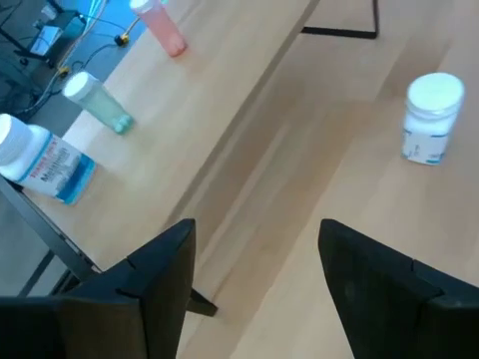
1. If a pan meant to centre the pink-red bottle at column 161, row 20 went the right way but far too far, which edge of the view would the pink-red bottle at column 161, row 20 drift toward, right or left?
right
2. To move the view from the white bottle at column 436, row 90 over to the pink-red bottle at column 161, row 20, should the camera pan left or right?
left
